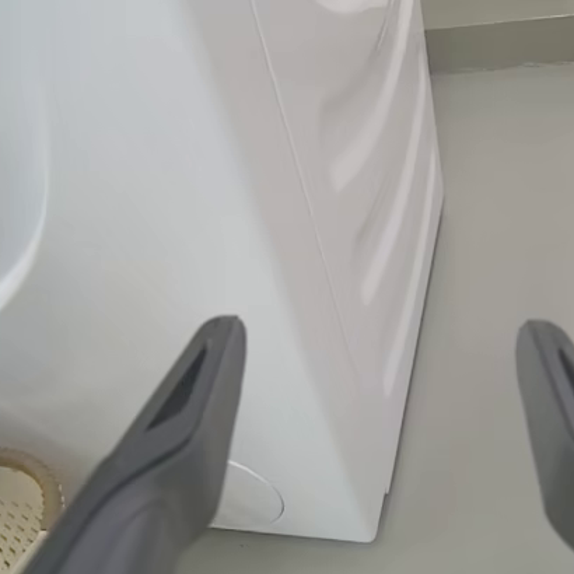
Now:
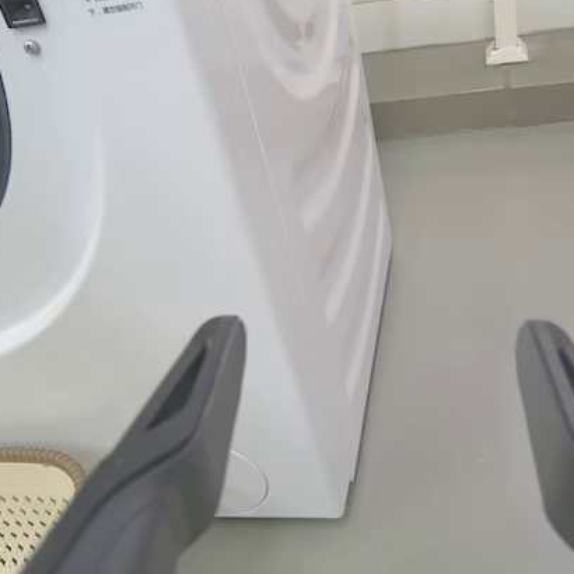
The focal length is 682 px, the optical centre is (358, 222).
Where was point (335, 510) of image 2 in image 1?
[365, 531]
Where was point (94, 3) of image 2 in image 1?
out of view
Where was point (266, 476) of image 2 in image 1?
[281, 494]
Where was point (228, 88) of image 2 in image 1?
out of view
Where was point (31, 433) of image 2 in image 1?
[0, 427]
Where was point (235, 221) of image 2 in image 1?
[232, 184]
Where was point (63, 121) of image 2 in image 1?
out of view
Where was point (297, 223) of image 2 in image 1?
[325, 181]
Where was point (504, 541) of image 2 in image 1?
out of view
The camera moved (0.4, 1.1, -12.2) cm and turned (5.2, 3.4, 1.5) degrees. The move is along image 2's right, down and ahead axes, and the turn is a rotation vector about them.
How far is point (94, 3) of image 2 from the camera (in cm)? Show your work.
Same point in image 1: out of view, so can't triangulate
Depth: about 32.8 cm
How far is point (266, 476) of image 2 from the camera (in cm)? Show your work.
Same point in image 1: (281, 494)
Lens distortion: small
Corrected for the turn = (281, 494) rotated by (-5.2, -3.4, -1.5) degrees = (244, 574)
Parallax in y = 574 - 476 = 98 px
Pixels from centre = 574 - 222 = 352 px
Depth = (focal length * move down - pixels from centre * move ahead) / parallax = (682 * 1.1 - 352 * (-12.2)) / 98 = (750.2 - (-4294.4)) / 98 = 5044.6 / 98 = 51.5 cm
